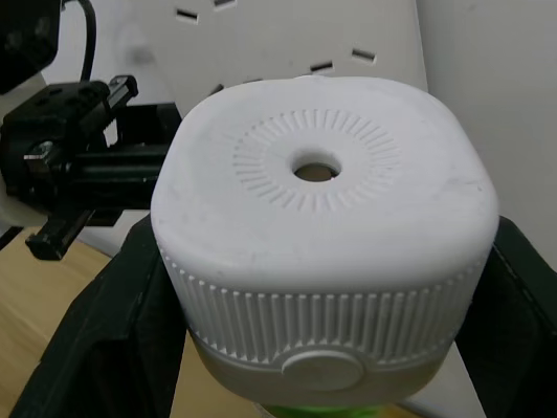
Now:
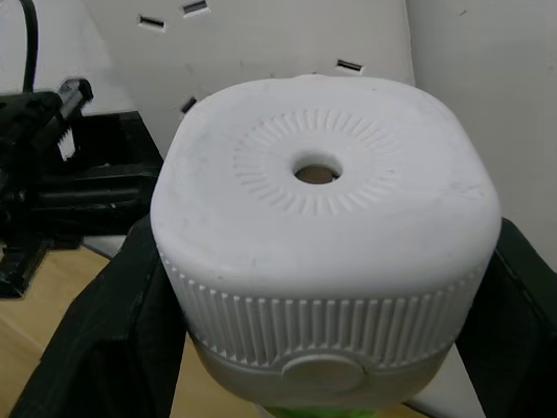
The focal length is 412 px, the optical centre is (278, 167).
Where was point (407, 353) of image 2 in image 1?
on the gripper
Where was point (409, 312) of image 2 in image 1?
on the gripper
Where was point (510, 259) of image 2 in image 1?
on the gripper
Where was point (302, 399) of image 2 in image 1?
on the gripper
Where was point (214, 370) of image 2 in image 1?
on the gripper
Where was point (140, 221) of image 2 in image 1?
on the gripper
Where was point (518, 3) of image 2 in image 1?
out of view
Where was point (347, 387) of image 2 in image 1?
on the gripper
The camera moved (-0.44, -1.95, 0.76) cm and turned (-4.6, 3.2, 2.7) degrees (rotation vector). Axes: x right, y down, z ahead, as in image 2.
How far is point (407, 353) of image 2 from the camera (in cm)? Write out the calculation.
Same point in image 1: it moves with the camera, so can't triangulate
Depth by eye ≈ 6.6 cm
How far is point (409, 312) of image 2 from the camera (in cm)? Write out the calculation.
Same point in image 1: it moves with the camera, so can't triangulate
Depth by eye ≈ 5.9 cm
